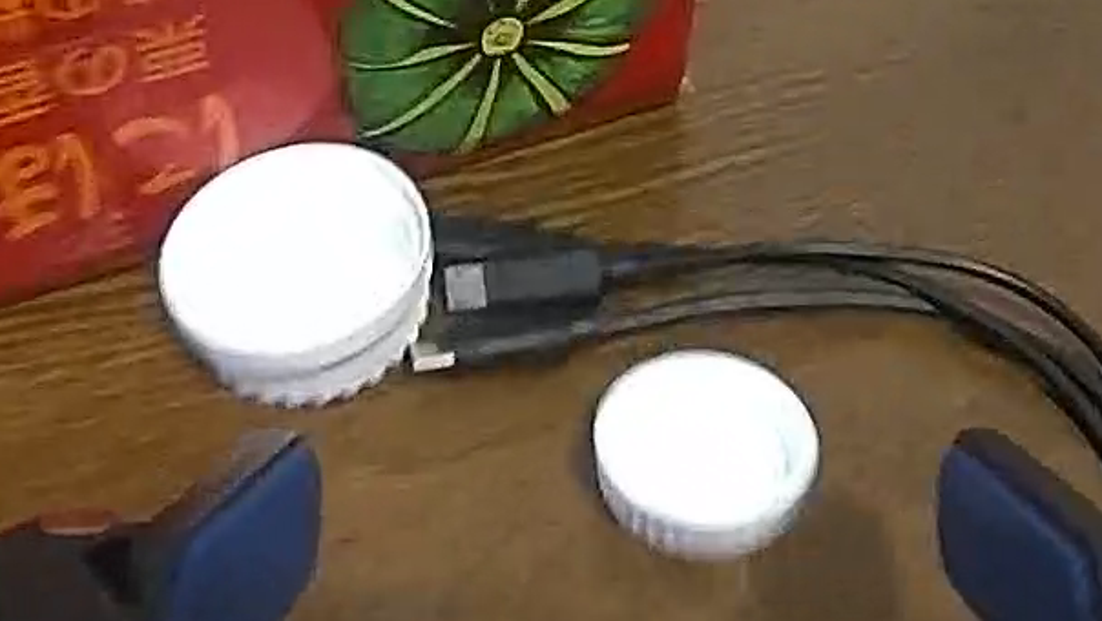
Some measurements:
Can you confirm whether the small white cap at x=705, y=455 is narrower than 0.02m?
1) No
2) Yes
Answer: 1
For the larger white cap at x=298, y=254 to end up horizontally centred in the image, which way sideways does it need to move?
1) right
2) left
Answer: 1
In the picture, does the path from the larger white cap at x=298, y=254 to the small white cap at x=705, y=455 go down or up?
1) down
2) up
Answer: 1
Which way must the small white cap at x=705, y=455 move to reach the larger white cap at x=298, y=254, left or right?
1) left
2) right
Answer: 1
